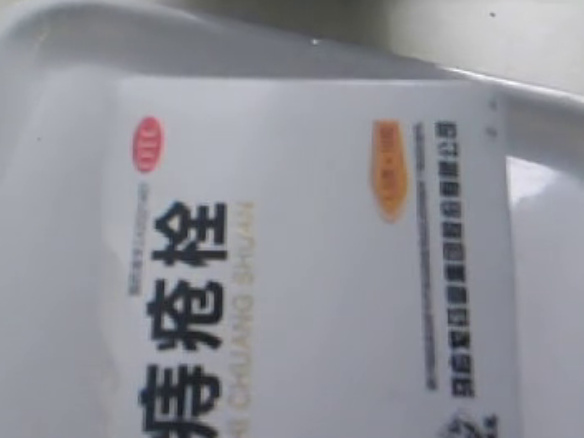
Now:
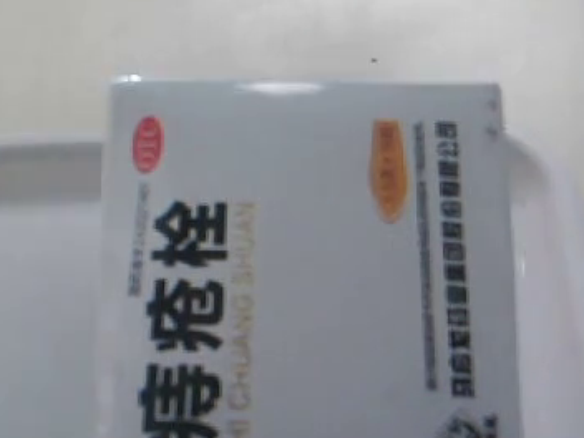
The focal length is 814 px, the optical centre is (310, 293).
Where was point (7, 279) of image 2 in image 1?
[81, 139]
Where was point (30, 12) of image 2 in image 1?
out of view
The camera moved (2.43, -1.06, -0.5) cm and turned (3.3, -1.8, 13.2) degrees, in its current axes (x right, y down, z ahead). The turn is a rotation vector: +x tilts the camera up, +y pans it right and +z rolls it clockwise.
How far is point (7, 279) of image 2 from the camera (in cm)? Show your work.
Same point in image 1: (81, 139)
Lens distortion: small
With the camera's turn undone = (81, 139) rotated by (-3.3, 1.8, -13.2) degrees = (86, 240)
Shift in x = 86 − 7 = 79 px
Pixels from centre = 86 − 310 = -224 px
Depth = (focal length × move right − pixels from centre × move ahead) / shift = (814 × 2.43 − (-224) × (-0.5)) / 79 = (1978.02 − 112) / 79 = 1866.02 / 79 = 23.6 cm
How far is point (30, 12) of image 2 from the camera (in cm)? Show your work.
Same point in image 1: out of view, so can't triangulate
Estimated depth ≈ 29.7 cm
